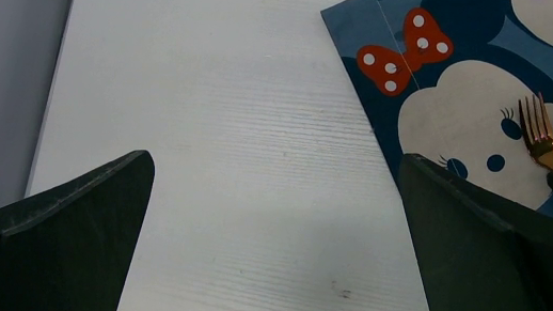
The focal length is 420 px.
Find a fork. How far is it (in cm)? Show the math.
Pixel: (543, 148)
Endpoints: (525, 97), (552, 170)
Size in the image = √((552 − 525)² + (170 − 97)²) = 78 px
Physical size ≈ 6.0 cm
Distance = focal length × physical size ÷ size in the image = 420 × 6.0 ÷ 78 = 32.3 cm
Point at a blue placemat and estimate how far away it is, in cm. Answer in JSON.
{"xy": [528, 12], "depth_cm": 34.7}
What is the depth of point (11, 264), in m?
0.075
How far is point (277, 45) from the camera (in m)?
0.367
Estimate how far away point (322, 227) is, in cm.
33.5
